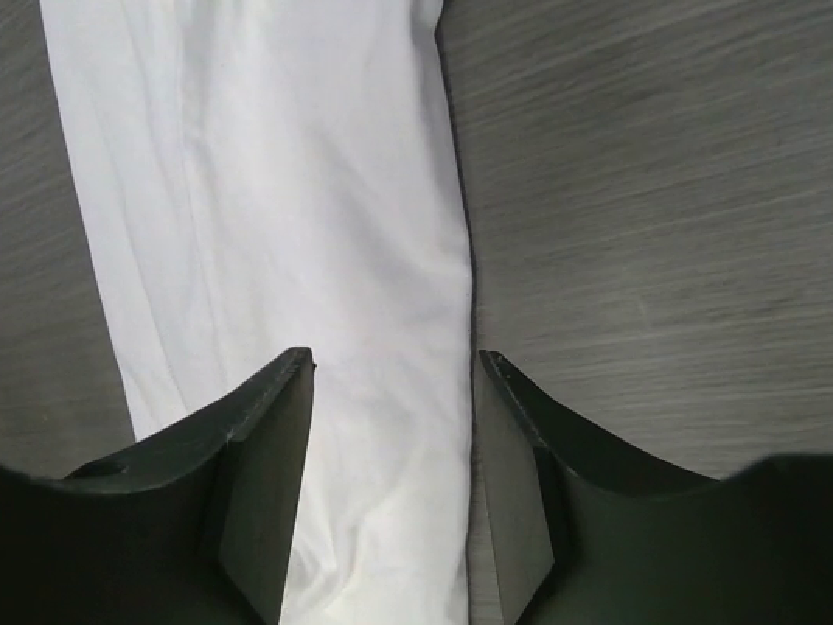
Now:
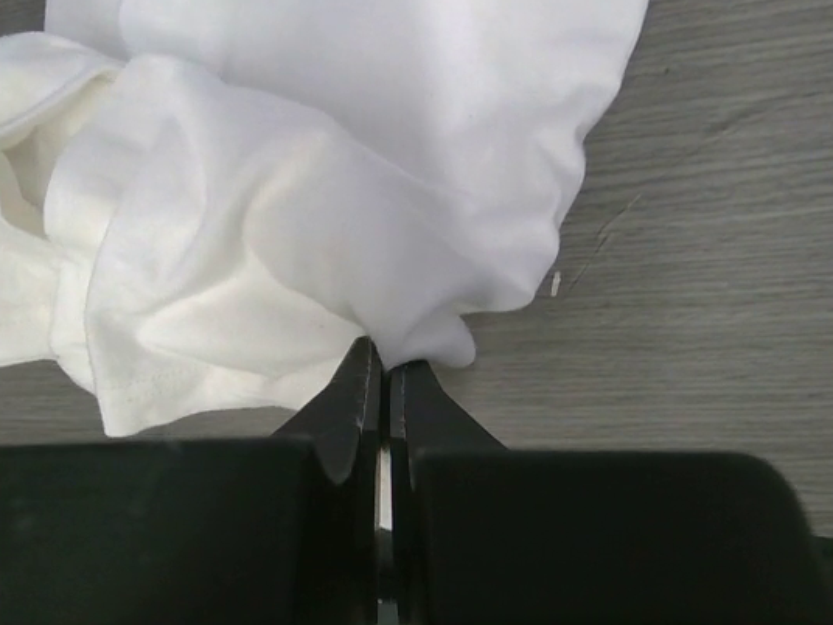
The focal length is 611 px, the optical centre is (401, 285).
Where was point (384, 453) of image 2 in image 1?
on the gripper
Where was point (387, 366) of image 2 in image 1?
on the gripper
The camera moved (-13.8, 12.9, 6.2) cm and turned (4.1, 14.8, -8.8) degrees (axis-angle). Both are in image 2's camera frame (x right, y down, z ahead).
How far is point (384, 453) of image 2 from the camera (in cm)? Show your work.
Match in image 1: it moves with the camera, so can't triangulate
Depth ≈ 9.2 cm
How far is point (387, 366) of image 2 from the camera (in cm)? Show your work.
Match in image 1: it moves with the camera, so can't triangulate
Depth ≈ 12.7 cm
